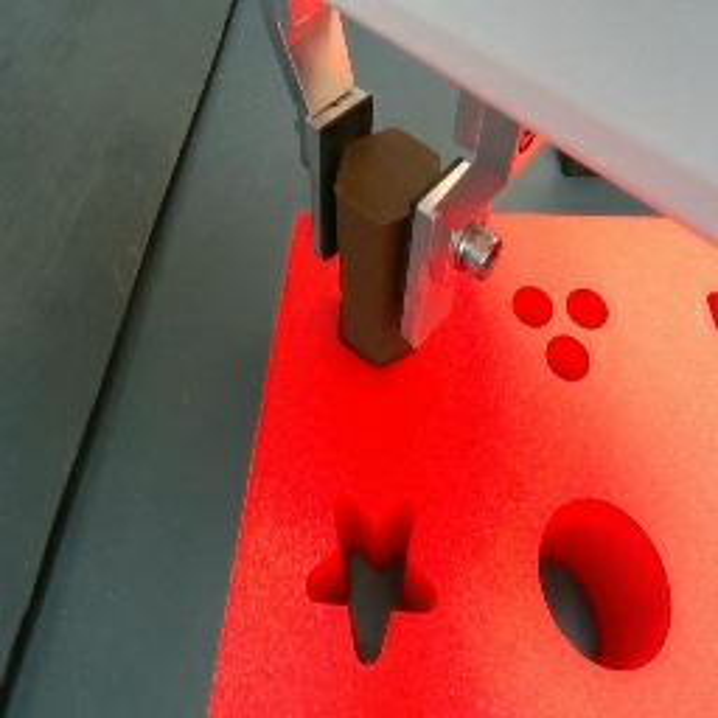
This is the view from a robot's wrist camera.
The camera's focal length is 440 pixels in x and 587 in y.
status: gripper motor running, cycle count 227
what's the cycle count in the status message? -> 227 cycles
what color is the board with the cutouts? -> the board is bright red.
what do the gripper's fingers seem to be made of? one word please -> metal
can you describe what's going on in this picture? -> a gripper is holding a brown hexagonal peg over a red board. the board has several cutouts, including a star, an oval and a group of three small round holes. it's all sitting on a dark gray surface.
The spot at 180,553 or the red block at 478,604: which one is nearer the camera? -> The red block at 478,604.
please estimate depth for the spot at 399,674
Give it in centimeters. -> Approx. 11 centimetres.
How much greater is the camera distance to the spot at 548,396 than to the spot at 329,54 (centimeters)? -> Approx. 2 centimetres.
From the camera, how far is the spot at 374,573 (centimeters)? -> Approx. 16 centimetres.
